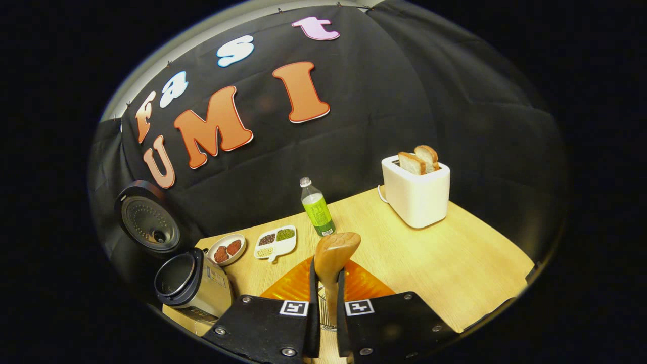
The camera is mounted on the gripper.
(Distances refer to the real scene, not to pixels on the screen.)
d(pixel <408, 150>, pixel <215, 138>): 85.6 cm.
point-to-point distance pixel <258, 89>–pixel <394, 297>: 73.2 cm.
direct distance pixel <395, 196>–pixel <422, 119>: 50.6 cm.
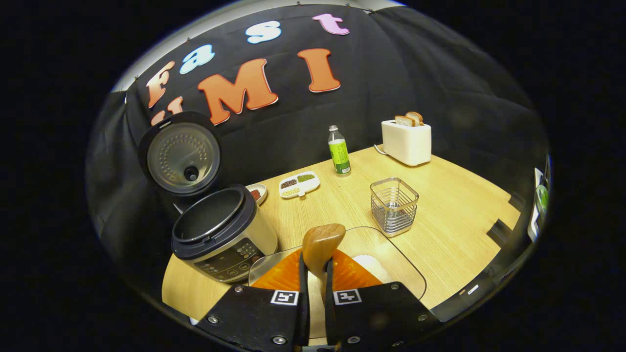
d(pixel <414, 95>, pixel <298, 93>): 70.8 cm.
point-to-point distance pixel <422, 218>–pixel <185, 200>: 60.3 cm.
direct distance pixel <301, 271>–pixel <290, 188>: 50.9 cm.
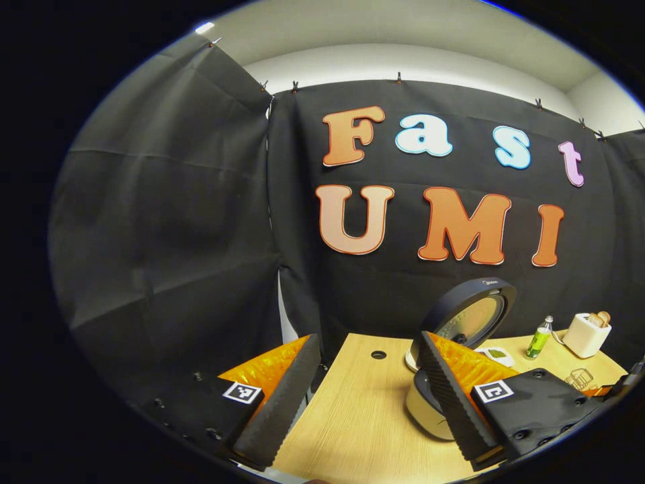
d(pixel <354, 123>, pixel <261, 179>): 49.9 cm.
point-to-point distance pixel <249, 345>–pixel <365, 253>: 65.2 cm.
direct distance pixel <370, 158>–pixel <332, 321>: 88.5 cm.
